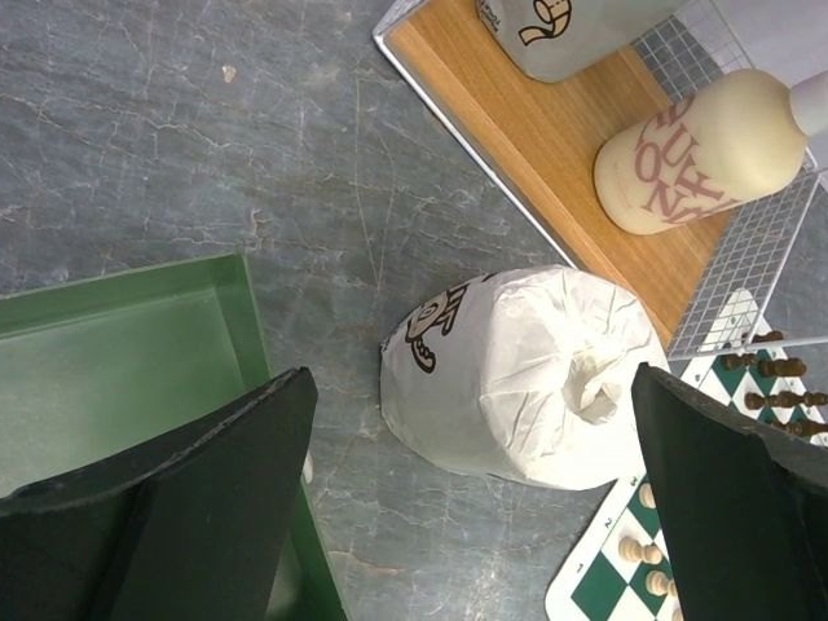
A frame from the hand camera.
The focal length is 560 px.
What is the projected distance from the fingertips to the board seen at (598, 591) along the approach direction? 10 millimeters in the pointing direction.
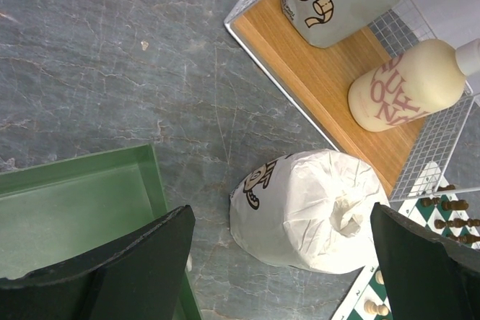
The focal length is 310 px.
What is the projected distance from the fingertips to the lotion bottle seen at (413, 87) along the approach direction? 195 millimeters in the pointing direction.
